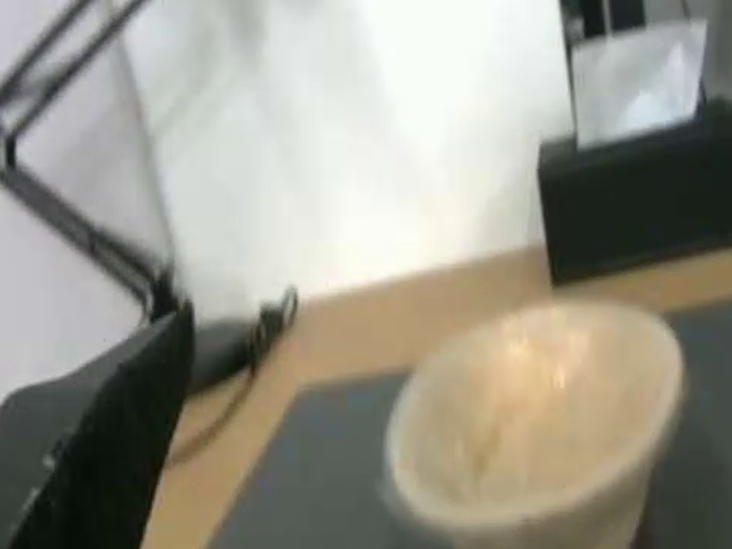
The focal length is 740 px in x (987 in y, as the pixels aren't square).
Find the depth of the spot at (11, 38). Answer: 95.7 centimetres or so.
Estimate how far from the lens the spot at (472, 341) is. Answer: Its depth is about 45.2 centimetres.
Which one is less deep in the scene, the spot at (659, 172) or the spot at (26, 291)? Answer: The nearer one is the spot at (659, 172).
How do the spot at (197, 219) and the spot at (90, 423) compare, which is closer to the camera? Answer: The spot at (90, 423), by the look of it.
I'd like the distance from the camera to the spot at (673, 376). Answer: Around 34.0 centimetres.
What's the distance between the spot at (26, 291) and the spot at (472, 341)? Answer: It's about 76.1 centimetres.
